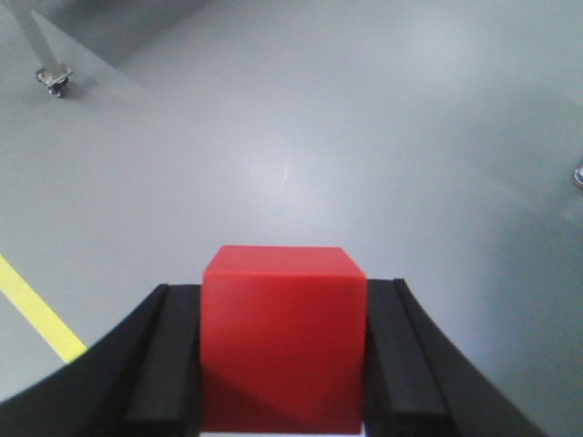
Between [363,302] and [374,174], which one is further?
[374,174]

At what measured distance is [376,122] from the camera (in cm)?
144.7

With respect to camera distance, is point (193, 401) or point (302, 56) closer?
point (193, 401)

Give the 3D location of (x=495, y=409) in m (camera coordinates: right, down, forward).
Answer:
(0.037, 0.037, 0.079)

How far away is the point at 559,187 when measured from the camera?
4.355 feet

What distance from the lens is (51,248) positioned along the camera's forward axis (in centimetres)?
119.8

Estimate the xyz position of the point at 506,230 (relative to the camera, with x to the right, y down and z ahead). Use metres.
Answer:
(0.624, 0.092, 1.249)

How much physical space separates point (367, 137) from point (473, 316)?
598mm

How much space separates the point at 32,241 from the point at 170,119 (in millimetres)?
530

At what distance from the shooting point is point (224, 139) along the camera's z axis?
1398 millimetres

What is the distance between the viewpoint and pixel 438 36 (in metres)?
1.67

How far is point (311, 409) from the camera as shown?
0.11m

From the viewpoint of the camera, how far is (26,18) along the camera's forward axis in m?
1.24

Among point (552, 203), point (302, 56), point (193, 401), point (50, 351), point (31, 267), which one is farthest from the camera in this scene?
point (302, 56)

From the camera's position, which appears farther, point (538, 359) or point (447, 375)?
point (538, 359)

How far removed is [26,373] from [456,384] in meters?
1.20

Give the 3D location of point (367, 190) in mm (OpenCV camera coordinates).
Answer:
(254, -20, 1312)

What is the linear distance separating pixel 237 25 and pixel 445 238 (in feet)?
3.51

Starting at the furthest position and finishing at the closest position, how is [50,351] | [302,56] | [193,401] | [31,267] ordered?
1. [302,56]
2. [31,267]
3. [50,351]
4. [193,401]

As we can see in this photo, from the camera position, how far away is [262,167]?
4.418 feet

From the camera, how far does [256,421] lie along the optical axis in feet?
0.37

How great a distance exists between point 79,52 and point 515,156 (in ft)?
4.86
